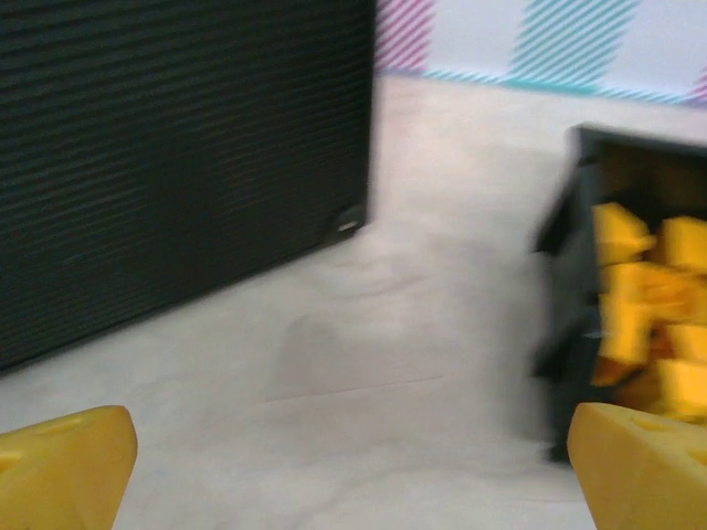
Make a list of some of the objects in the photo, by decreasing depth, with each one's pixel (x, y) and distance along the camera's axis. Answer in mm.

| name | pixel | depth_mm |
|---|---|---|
| yellow block | [621, 236] | 259 |
| yellow block | [684, 239] | 257 |
| black plastic bin | [656, 180] | 256 |
| yellow block | [624, 281] | 253 |
| yellow block | [674, 295] | 244 |
| yellow block | [626, 324] | 223 |
| yellow block | [608, 371] | 221 |
| yellow block | [688, 341] | 217 |
| yellow block | [672, 388] | 188 |
| black ribbed panel | [155, 155] | 176 |

